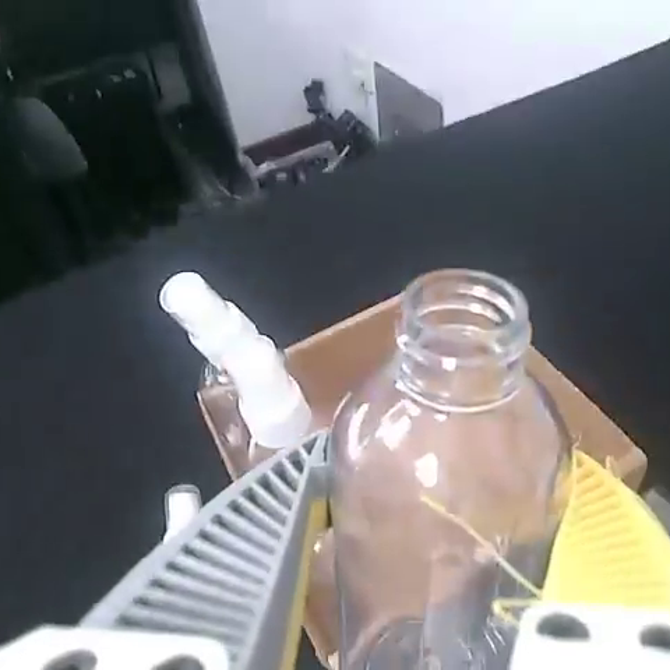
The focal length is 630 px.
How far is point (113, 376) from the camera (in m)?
0.409
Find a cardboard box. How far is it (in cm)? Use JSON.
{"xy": [331, 362], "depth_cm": 37.0}
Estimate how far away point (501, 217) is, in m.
0.489
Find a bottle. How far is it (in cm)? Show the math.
Position in the image: (452, 450)
Edge pixels: (332, 469), (567, 469)
Apparent size = 567 - 332 = 235 px
True size ≈ 4.0 cm
Distance = focal length * true size / apparent size = 630 * 4.0 / 235 = 10.7 cm
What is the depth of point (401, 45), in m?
1.267
